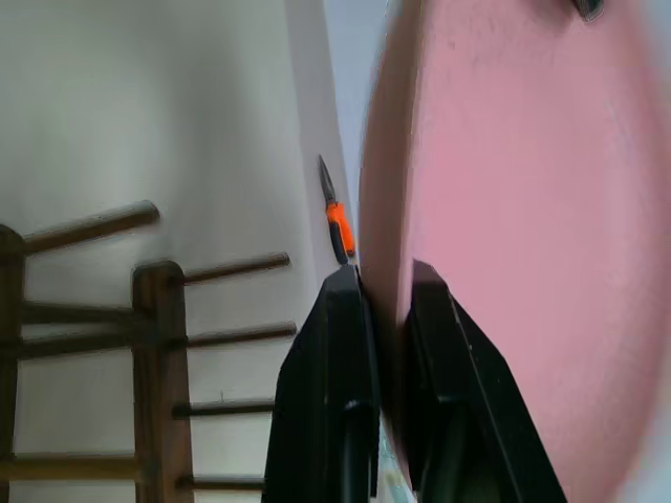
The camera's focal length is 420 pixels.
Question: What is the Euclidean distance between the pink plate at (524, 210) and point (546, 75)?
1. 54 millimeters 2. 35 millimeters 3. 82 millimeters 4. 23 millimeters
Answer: 1. 54 millimeters

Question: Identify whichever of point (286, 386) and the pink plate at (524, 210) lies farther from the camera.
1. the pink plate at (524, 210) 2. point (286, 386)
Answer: 1. the pink plate at (524, 210)

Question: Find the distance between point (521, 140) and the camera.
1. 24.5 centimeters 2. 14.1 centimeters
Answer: 2. 14.1 centimeters

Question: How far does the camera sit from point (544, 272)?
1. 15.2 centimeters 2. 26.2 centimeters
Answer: 1. 15.2 centimeters

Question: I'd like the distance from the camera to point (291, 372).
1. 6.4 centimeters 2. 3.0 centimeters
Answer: 1. 6.4 centimeters

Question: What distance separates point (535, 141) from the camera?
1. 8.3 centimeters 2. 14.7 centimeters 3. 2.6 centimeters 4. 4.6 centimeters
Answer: 2. 14.7 centimeters

